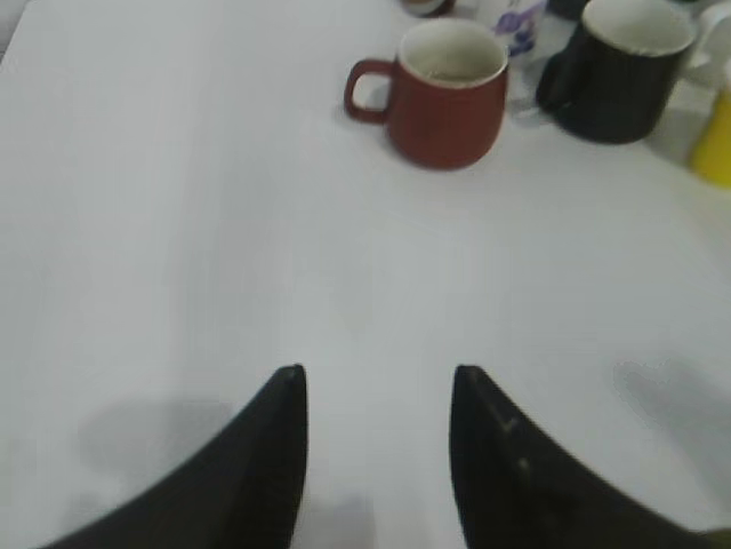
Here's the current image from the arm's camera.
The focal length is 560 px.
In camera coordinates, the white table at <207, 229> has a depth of 39.7 centimeters.
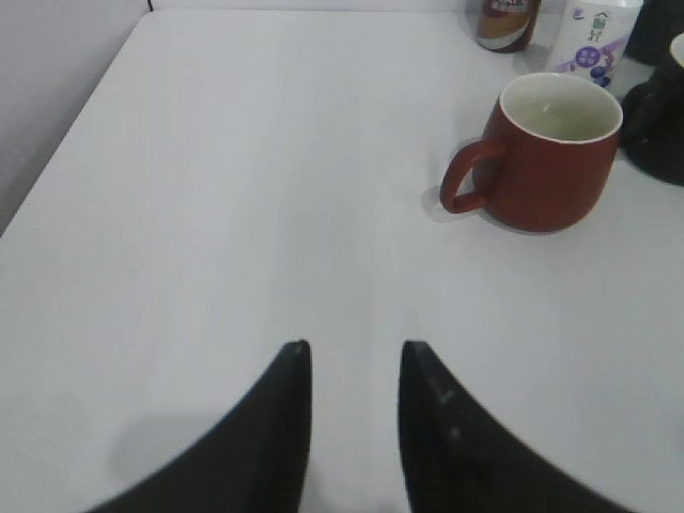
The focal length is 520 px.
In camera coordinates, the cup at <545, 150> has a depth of 32.6 centimeters.
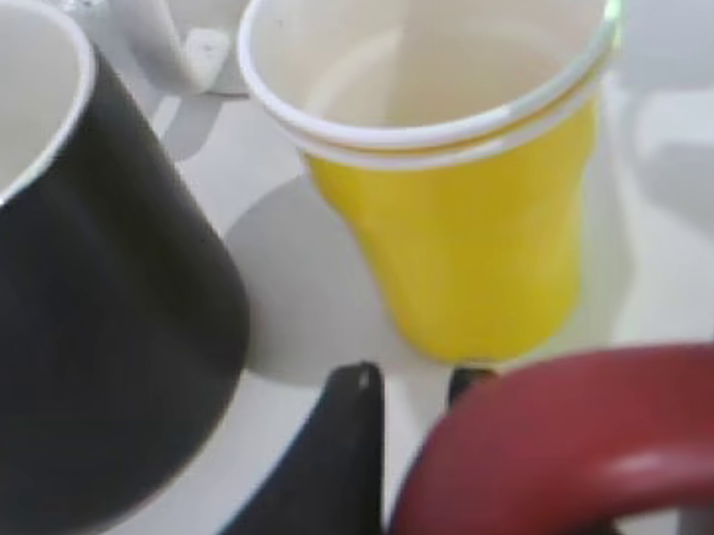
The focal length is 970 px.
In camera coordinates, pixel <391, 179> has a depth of 16.8 centimeters.
